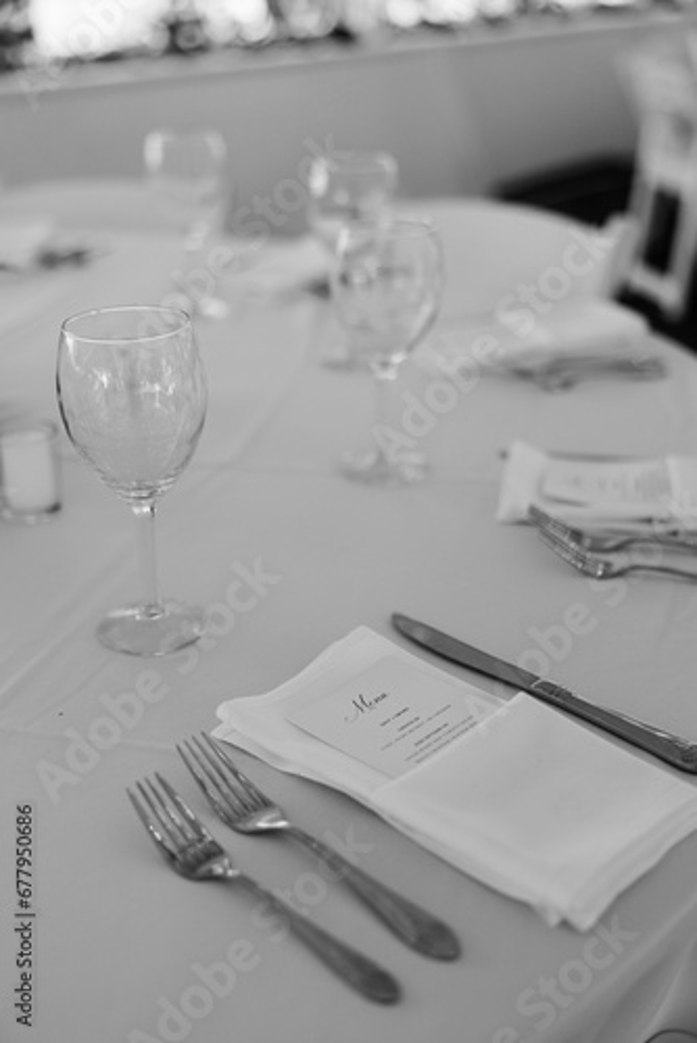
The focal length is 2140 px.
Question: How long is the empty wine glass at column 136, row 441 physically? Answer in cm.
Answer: 18

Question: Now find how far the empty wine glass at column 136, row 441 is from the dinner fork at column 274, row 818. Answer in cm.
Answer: 23

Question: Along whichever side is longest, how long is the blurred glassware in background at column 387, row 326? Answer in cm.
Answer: 18

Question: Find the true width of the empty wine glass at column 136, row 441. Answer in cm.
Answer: 7

